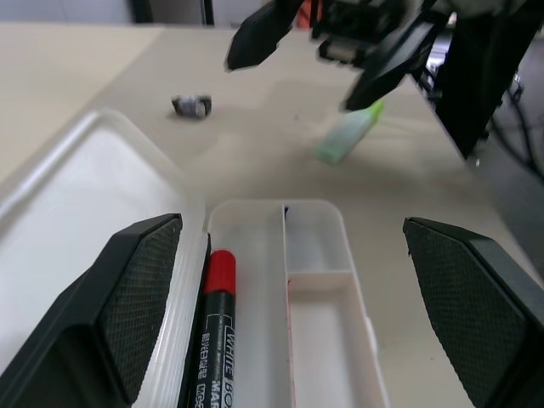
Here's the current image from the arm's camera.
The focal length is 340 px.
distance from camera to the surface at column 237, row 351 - 15.8 cm
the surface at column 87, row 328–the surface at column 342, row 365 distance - 12.5 cm
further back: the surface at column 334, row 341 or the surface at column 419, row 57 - the surface at column 419, row 57
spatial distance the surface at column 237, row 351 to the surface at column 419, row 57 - 18.9 cm
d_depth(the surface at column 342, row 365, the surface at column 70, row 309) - 9.3 cm
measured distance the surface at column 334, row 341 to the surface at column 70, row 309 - 12.9 cm
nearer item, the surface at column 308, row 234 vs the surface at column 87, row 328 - the surface at column 87, row 328
